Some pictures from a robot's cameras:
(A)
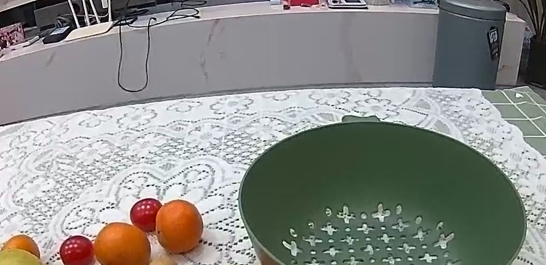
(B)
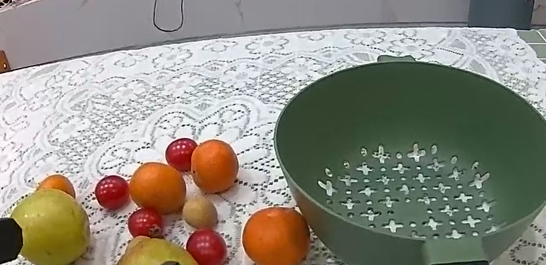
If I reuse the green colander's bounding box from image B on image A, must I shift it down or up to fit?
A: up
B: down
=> B
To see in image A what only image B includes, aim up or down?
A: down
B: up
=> A
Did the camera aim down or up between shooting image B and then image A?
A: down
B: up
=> B
